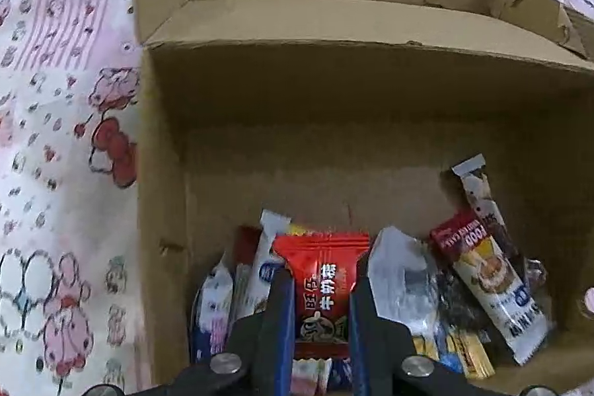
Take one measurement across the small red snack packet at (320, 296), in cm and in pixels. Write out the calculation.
Physical size ≈ 3.8 cm
Edges: (320, 233), (320, 357)
Size in pixels = 357 - 233 = 124 px
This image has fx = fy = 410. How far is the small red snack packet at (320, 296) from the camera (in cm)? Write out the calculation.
Distance from the camera = focal length * physical size / size in pixels = 410 * 3.8 / 124 = 12.6 cm
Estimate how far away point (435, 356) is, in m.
0.216
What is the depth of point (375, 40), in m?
0.180
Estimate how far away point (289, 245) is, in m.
0.125
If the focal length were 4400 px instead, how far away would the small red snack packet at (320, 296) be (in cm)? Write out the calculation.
Distance from the camera = focal length * physical size / size in pixels = 4400 * 3.8 / 124 = 134.8 cm
